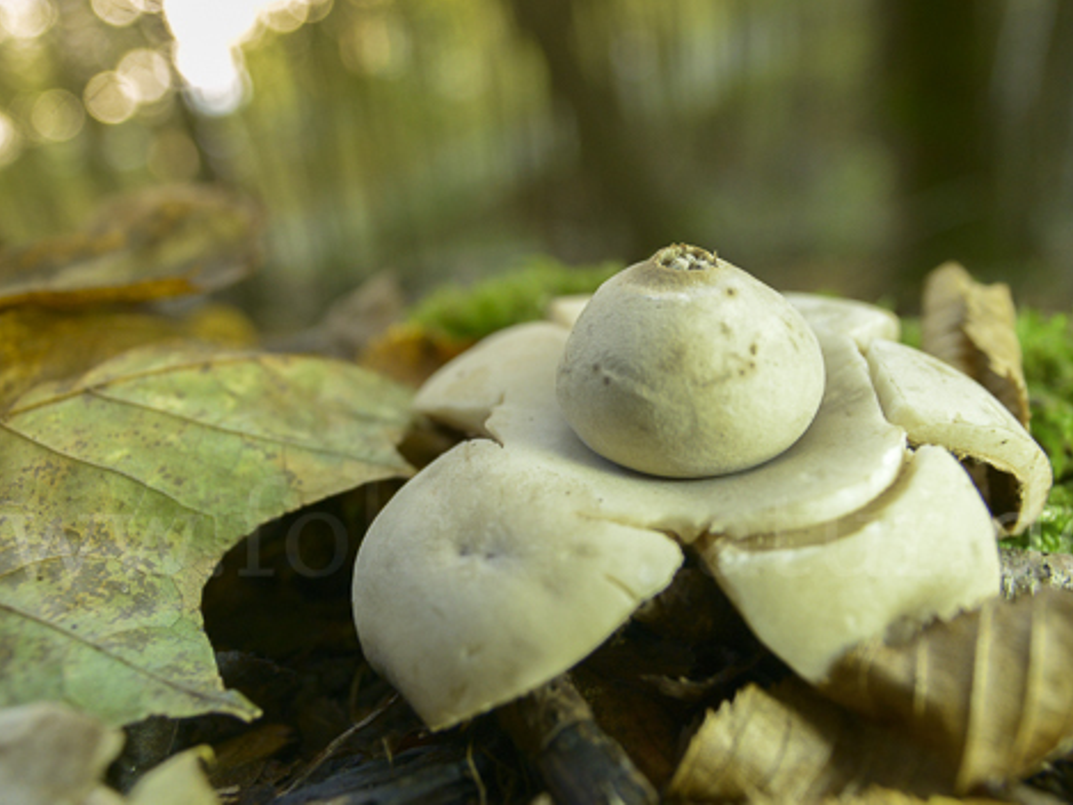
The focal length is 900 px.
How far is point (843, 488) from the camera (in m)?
0.103
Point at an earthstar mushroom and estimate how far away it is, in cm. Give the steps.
Location: (621, 533)
Opposite edges: (360, 561), (1046, 479)
Size in pixels = sqrt((1046 - 360)^2 + (561 - 479)^2) = 691 px
Actual size: about 7.8 cm
Distance = focal length * actual size / size in pixels = 900 * 7.8 / 691 = 10.2 cm
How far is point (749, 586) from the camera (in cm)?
9.8
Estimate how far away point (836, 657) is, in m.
0.094
